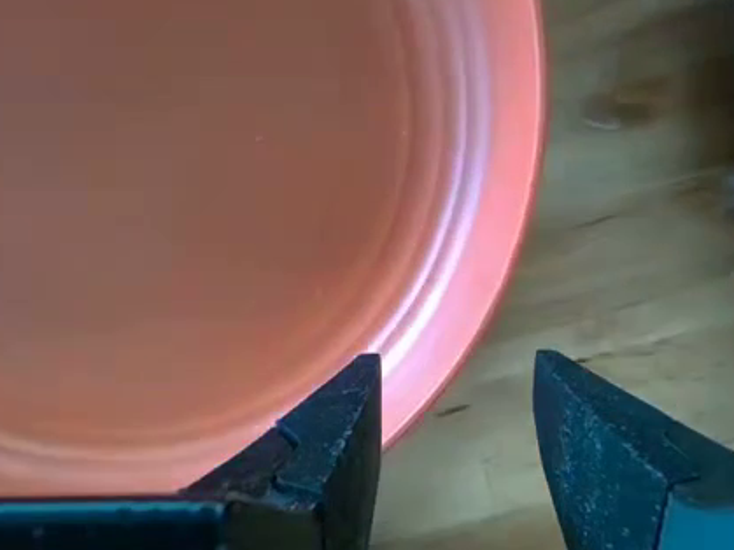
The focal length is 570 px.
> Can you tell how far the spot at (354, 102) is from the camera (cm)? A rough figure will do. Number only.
15
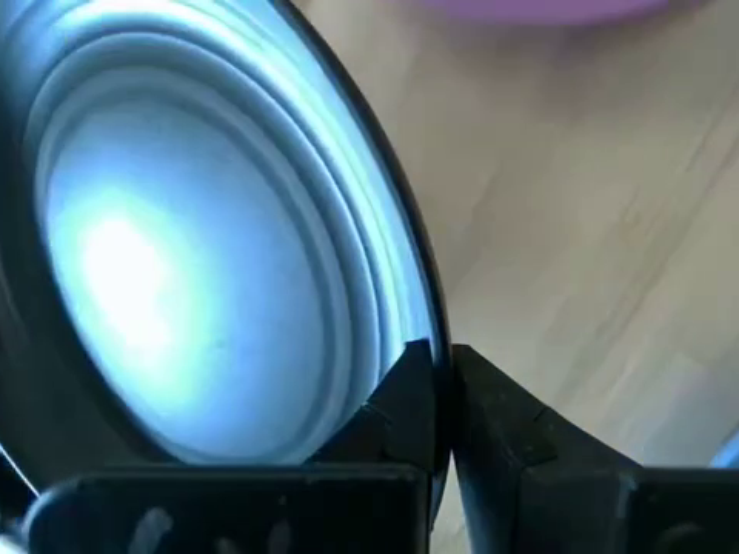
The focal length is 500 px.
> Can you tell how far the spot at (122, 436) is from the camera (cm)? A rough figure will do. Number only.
17
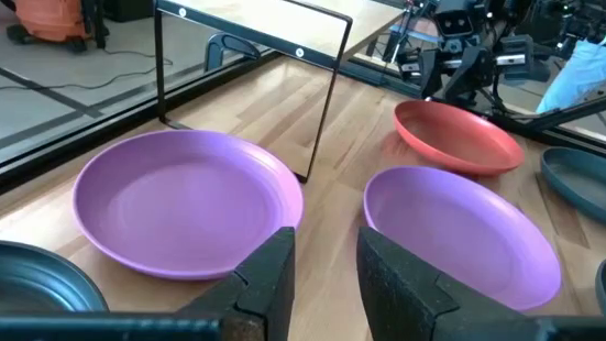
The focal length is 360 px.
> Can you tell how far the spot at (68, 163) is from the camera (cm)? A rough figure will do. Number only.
35
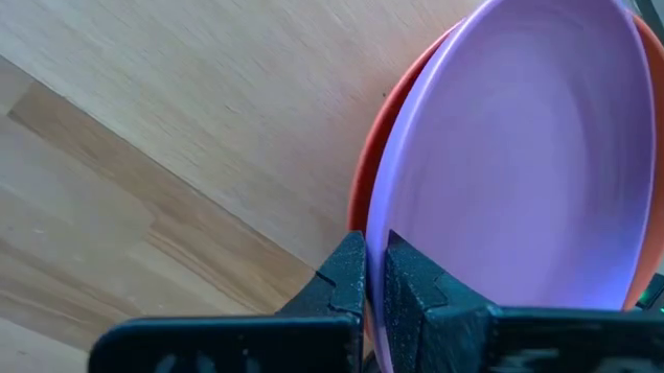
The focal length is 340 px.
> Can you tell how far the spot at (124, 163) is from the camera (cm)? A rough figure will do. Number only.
27
